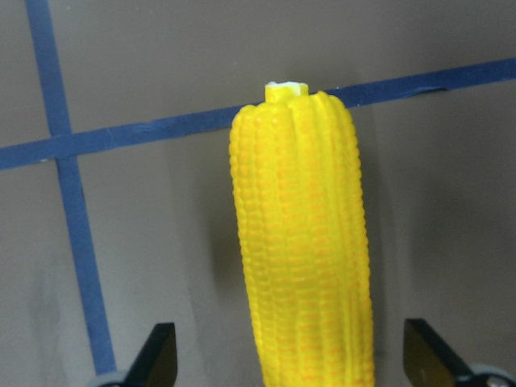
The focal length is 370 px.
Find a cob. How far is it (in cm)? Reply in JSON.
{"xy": [294, 161], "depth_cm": 13.3}
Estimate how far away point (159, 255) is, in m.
0.174
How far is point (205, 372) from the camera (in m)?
0.177
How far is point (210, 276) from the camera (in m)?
0.175
